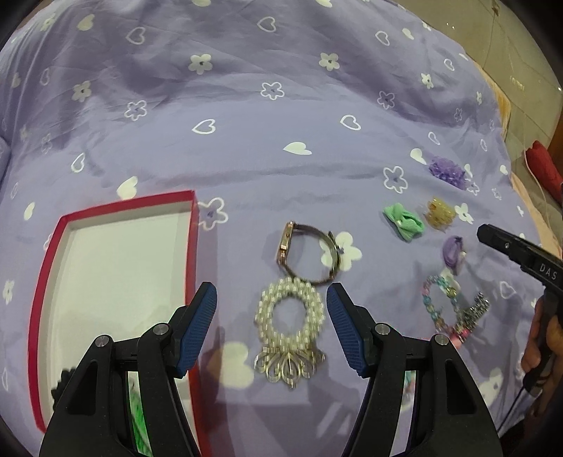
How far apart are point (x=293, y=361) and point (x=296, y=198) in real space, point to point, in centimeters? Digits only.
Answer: 16.6
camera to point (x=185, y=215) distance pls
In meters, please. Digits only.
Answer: 0.230
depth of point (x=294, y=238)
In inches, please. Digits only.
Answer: 8.4
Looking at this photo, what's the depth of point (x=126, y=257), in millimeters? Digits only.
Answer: 195
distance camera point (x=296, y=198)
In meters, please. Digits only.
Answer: 0.239
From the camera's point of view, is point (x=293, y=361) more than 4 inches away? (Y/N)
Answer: Y
